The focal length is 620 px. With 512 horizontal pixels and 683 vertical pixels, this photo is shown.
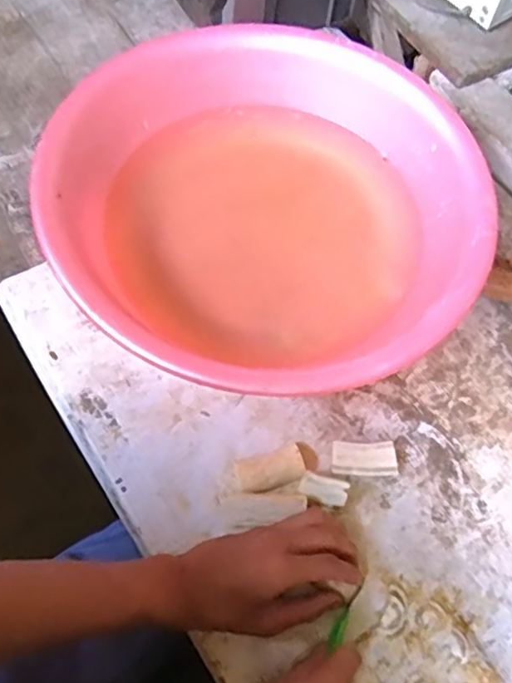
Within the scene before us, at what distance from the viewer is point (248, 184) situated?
0.67 meters

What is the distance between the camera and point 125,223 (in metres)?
0.65

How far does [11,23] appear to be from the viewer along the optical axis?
0.80 meters

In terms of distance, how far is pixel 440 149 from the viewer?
2.032 feet

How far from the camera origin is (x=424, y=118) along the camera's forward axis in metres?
0.64

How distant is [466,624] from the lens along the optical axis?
0.51 m

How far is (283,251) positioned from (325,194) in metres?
0.08

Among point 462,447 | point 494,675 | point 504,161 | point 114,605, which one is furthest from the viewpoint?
point 504,161

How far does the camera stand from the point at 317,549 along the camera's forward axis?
18.92 inches

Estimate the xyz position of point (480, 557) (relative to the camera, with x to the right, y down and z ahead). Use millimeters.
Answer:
(193, 185, 540)

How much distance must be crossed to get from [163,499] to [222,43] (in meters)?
0.47

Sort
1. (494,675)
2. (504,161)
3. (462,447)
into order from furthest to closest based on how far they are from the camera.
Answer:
(504,161) → (462,447) → (494,675)

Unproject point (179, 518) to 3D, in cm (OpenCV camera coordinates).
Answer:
(-6.4, 14.9, 53.5)

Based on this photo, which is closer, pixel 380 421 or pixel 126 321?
pixel 126 321

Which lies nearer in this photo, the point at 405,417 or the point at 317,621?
the point at 317,621

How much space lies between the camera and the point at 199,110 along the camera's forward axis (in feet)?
2.25

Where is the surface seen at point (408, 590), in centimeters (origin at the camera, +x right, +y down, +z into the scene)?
(12.7, 20.5, 52.1)

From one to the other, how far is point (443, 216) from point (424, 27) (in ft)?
1.20

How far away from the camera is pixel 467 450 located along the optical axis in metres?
0.58

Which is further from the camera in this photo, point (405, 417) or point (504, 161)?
point (504, 161)

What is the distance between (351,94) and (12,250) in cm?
39.9

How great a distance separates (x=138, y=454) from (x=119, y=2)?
2.101 ft

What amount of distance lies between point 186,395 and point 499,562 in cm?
31.2
